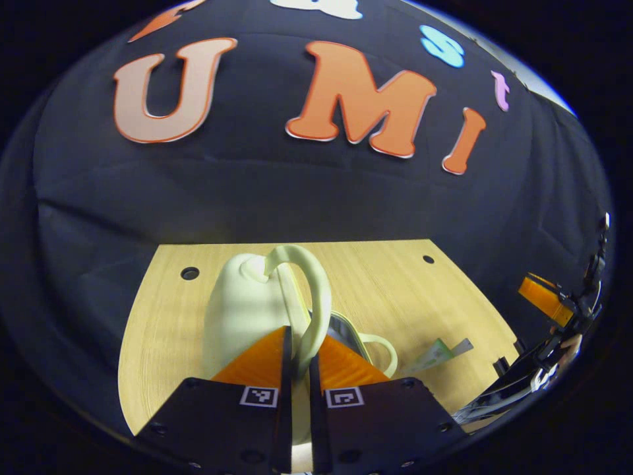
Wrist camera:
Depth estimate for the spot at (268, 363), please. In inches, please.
3.0 inches
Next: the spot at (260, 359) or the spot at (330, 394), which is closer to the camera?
the spot at (330, 394)
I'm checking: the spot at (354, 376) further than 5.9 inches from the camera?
no
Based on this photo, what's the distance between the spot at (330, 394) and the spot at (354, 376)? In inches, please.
0.8 inches
